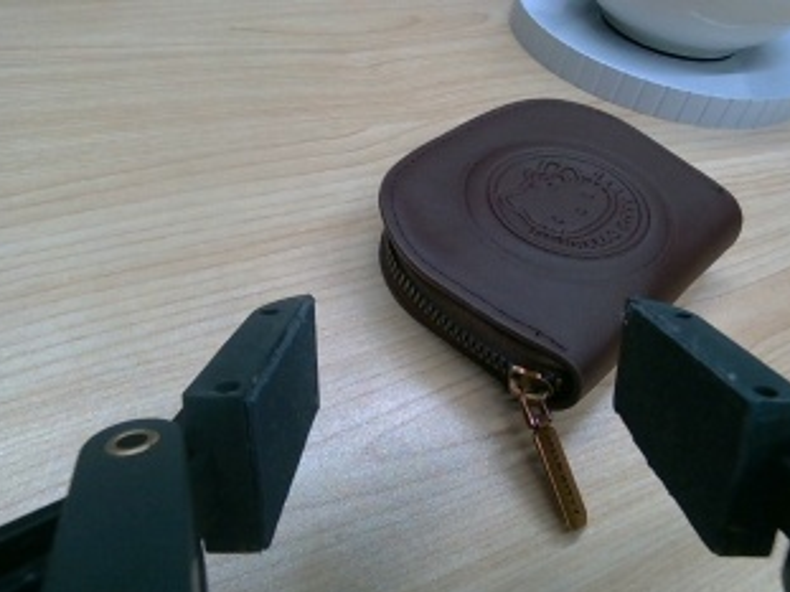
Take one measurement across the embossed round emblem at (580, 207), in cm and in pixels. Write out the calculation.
Physical size ≈ 4.8 cm
Edge pixels: (492, 178), (646, 229)
Size in pixels = √((646 − 492)² + (229 − 178)²) = 162 px
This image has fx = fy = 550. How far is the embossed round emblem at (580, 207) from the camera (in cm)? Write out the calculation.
Distance = focal length × physical size ÷ size in pixels = 550 × 4.8 ÷ 162 = 16.3 cm
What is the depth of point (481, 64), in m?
0.272
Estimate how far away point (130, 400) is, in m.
0.136
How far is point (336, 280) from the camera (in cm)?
17.0
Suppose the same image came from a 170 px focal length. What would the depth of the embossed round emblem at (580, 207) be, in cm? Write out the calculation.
Distance = focal length × physical size ÷ size in pixels = 170 × 4.8 ÷ 162 = 5.0 cm
